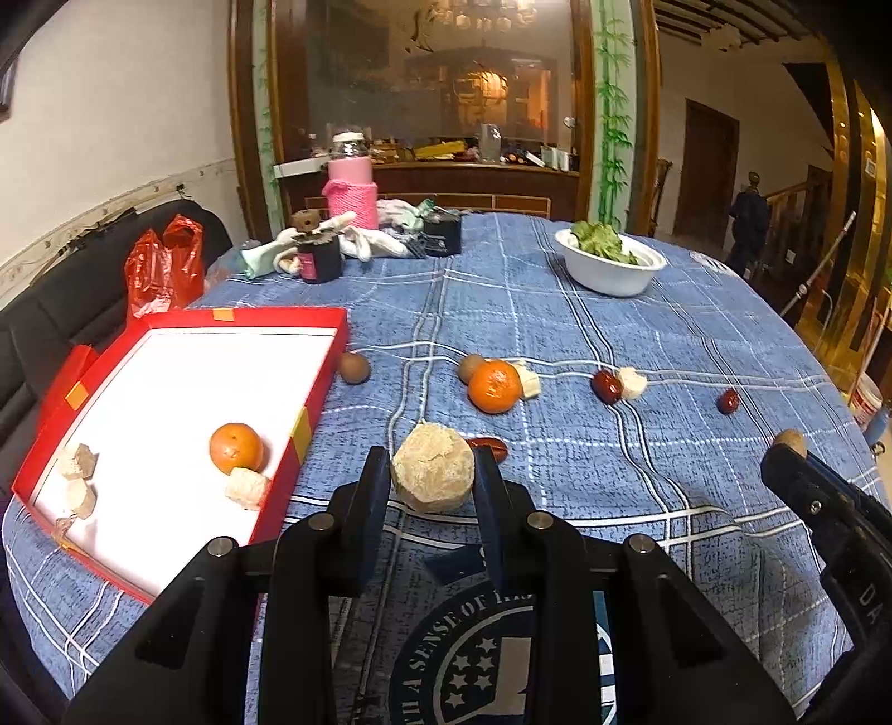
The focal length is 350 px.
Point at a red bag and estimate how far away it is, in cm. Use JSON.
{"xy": [162, 272], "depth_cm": 66.5}
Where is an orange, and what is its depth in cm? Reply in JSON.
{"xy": [494, 386], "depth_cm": 21.0}
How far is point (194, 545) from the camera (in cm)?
13.5
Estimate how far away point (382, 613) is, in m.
0.121
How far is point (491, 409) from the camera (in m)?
0.215
